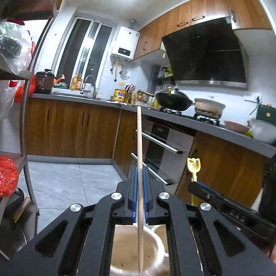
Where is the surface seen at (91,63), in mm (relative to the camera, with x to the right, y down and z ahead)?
(-749, -1196, 1762)

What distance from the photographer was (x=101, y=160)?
5.223 feet

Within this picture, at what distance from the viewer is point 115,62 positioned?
1.801 metres

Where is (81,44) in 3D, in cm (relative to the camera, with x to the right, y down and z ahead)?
(-91.1, -151.0, 156.5)

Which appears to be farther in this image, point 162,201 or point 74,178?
point 74,178

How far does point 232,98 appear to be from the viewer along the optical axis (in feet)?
2.952

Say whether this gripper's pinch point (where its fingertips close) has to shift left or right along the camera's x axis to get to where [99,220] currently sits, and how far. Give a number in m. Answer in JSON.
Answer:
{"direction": "left", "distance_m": 0.021}

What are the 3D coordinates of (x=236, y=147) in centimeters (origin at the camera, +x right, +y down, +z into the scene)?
(41.4, 4.0, 43.7)

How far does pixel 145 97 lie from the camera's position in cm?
184.0

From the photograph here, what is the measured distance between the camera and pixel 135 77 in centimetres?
185.6

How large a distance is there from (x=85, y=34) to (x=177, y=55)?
5.135 ft

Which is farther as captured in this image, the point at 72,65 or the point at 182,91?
the point at 72,65

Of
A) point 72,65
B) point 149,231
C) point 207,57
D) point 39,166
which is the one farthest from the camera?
point 72,65

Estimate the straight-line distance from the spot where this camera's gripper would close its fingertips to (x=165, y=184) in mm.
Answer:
679

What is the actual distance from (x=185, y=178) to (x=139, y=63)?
1.776 m

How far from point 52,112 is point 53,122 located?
109 millimetres

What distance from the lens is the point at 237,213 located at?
0.087 m

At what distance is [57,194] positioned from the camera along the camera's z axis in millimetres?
885

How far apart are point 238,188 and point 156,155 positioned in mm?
594

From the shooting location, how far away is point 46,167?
3.850 feet

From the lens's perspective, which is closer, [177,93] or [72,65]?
[177,93]

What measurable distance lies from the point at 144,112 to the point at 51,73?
3.931 ft

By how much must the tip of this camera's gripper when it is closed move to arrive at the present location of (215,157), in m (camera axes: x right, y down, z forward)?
(0.359, 0.052, 0.394)

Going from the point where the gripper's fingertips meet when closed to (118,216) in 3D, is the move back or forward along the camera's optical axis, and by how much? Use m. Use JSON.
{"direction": "back", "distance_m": 0.065}

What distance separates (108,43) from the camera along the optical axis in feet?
5.748

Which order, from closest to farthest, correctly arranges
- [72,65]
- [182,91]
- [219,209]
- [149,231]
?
[219,209]
[149,231]
[182,91]
[72,65]

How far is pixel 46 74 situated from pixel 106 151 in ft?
3.992
